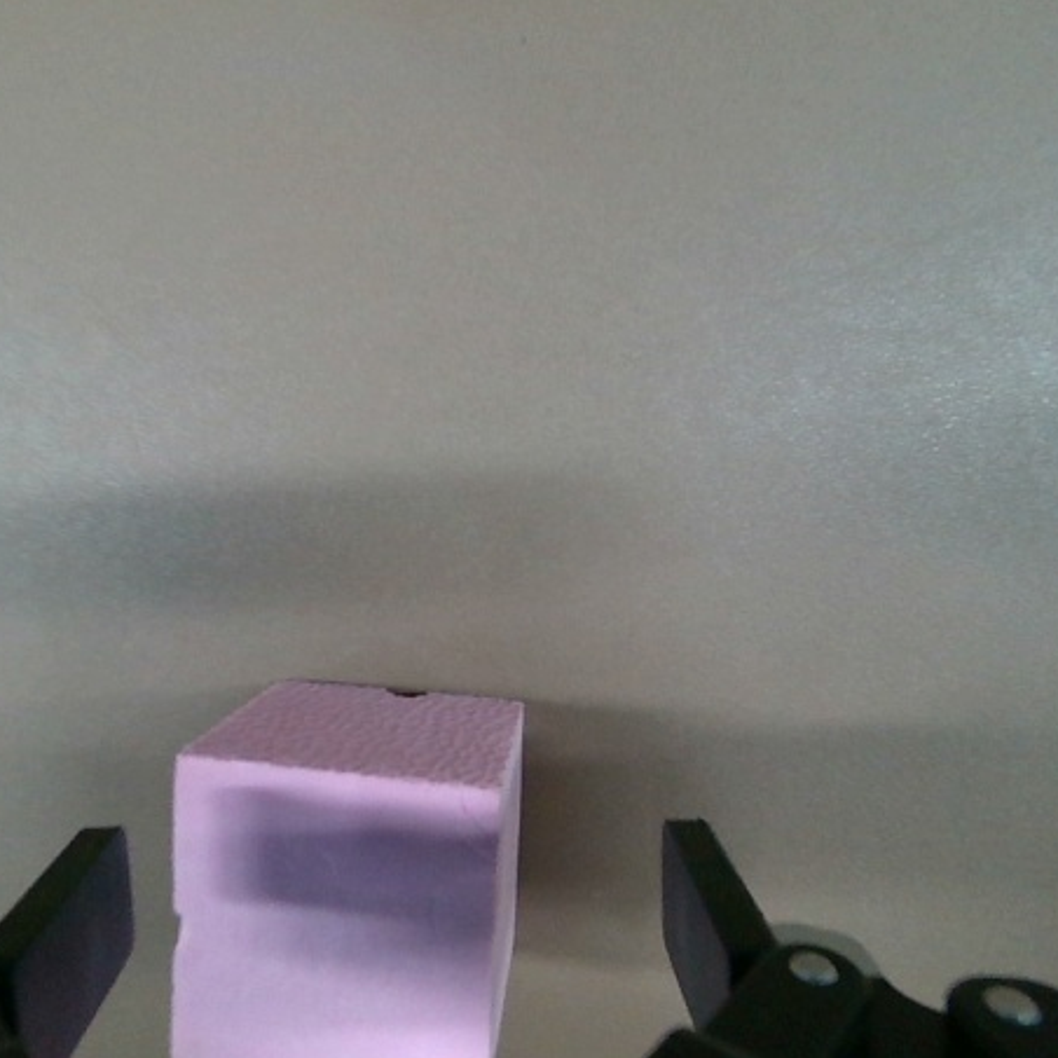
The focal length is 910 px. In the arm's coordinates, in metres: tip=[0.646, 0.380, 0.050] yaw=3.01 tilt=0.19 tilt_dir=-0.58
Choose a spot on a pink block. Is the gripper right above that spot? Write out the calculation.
Pink block: at (347, 811)
Going straight down, the gripper lands at: (400, 834)
Gap right in the picture ≈ -0.006 m
Gap up in the picture ≈ 0.008 m
Picture right, in the arm's axes = (cos(yaw), sin(yaw)) = (cos(3.01), sin(3.01)) = (-0.991, 0.131)
Picture up, in the arm's axes = (-sin(yaw), cos(yaw)) = (-0.131, -0.991)
Move = gap right × picture right + gap up × picture up = -0.006 × (-0.991, 0.131) + 0.008 × (-0.131, -0.991) = (0.005, -0.009) m
Goal = tip + move = (0.646, 0.380) + (0.005, -0.009) = (0.651, 0.371) m
Distance to move = √(0.005² + (-0.009)²) = 0.010 m
Lined up (within 0.02 m)? 0.010 < 0.02, so yes
